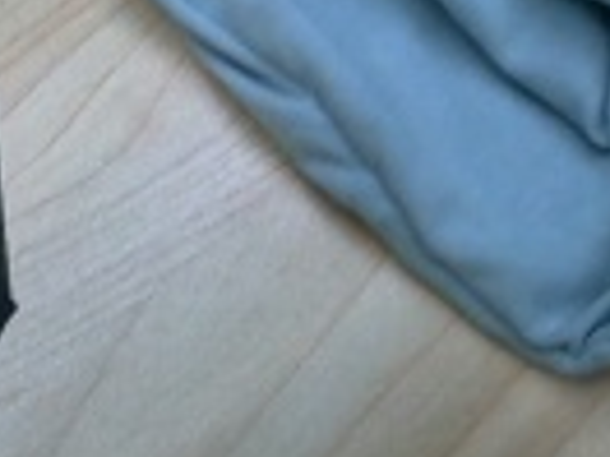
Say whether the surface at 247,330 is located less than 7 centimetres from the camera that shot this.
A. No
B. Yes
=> A
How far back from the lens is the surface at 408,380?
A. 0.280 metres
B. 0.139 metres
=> B
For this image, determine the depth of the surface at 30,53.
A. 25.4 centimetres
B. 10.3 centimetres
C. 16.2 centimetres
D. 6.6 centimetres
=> C
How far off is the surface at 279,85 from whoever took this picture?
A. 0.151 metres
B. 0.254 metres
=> A
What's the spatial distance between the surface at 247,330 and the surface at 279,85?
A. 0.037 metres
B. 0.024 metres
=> A
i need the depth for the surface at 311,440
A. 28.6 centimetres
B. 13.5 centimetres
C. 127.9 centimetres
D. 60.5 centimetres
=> B
